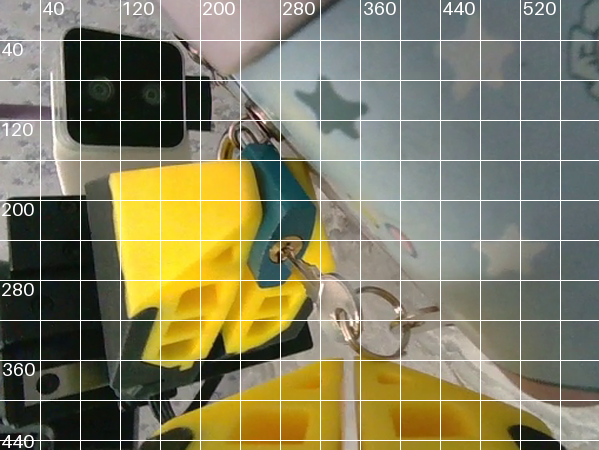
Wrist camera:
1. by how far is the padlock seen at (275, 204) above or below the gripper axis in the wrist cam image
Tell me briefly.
3.1 centimeters up in the tool frame.
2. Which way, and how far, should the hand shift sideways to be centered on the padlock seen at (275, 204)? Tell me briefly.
Maybe 1.5 centimeters to the left.
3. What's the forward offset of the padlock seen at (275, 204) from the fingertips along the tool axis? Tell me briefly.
Approx. 1.7 centimeters.
